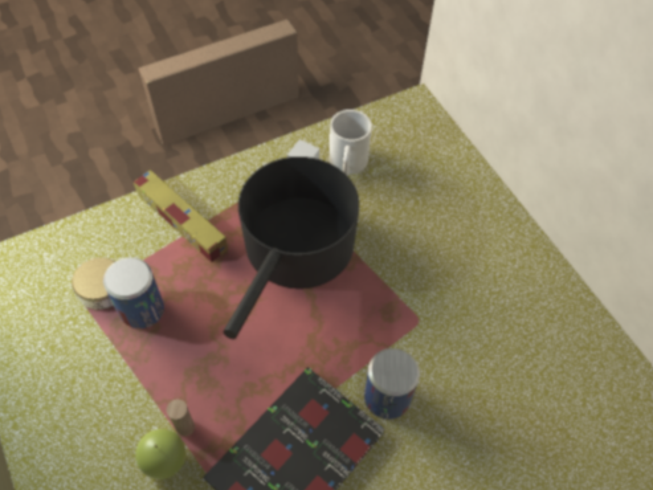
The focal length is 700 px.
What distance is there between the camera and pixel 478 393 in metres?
1.09

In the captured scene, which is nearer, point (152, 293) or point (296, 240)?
point (152, 293)

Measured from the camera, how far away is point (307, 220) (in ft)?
4.14

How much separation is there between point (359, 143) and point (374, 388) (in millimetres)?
472

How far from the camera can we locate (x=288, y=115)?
2.68 m

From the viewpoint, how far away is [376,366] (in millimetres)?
997

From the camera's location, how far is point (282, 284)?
1.18 meters

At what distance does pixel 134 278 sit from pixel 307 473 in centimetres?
39.3

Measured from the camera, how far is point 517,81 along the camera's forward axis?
116.9 cm

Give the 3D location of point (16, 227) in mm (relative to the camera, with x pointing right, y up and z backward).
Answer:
(-1050, 60, -2381)

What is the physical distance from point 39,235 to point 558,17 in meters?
0.93

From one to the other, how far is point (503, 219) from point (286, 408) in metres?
0.54

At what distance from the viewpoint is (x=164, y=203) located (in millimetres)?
1231

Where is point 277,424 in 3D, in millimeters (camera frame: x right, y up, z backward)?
(-74, -270, -1041)

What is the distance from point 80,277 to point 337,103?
1.73m

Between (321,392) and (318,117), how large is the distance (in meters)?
1.76

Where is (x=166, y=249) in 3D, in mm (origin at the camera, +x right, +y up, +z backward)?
(-281, -8, -1229)

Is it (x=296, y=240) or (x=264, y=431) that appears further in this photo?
(x=296, y=240)

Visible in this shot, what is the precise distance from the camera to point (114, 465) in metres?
1.02

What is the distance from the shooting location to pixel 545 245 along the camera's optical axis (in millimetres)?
1247
